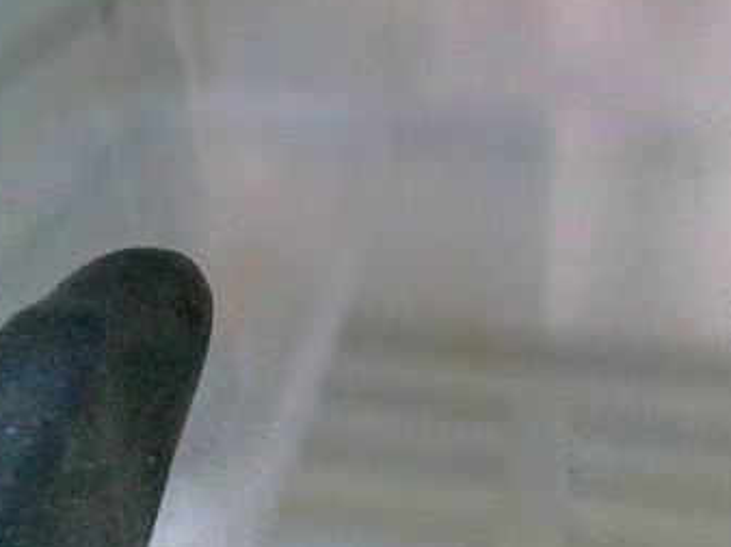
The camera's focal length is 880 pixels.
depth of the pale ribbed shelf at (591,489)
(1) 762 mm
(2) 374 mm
2
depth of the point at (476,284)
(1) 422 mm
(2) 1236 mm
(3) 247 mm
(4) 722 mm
1
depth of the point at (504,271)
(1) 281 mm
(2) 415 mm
2
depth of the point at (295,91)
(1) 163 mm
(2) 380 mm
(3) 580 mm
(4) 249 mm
2
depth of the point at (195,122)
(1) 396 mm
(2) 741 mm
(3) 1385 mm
1
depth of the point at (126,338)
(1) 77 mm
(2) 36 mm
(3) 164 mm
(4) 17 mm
1
